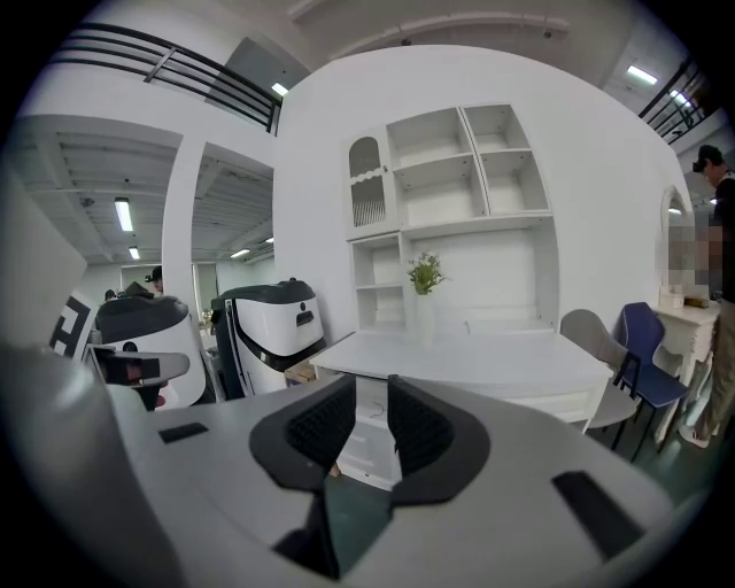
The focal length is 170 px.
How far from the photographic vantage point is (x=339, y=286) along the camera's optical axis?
4.118 feet

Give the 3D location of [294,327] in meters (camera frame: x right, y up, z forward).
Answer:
(-0.435, -0.194, 0.923)

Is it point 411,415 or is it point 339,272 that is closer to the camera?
point 411,415

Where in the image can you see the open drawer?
(370, 428)

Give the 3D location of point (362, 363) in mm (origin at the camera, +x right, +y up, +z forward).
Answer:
(-33, -240, 572)

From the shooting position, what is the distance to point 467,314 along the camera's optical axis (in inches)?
35.42

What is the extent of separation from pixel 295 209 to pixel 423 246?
1145 millimetres

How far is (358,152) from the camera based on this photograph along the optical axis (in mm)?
802

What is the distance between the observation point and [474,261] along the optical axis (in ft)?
2.858

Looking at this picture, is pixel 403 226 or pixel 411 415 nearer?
pixel 411 415

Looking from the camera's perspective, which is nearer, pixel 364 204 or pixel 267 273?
pixel 364 204

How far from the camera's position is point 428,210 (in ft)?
3.070

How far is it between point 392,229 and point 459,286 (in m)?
0.500

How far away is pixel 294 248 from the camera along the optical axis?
4.661ft

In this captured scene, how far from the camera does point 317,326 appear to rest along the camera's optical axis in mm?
1141

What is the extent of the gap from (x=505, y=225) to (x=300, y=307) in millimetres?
1187

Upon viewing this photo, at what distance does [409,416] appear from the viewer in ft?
0.267

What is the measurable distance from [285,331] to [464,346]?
86.3 centimetres
